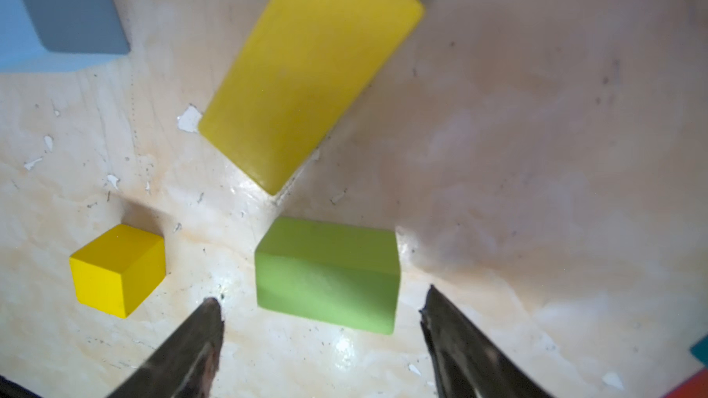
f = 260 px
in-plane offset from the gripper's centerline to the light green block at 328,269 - Right 0.0in, up 0.7in.
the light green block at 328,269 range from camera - 3.5in.
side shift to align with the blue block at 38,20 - Left 3.3in.
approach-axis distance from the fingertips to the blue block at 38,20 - 0.8in.
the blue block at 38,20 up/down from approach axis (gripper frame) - Up 3.4in.
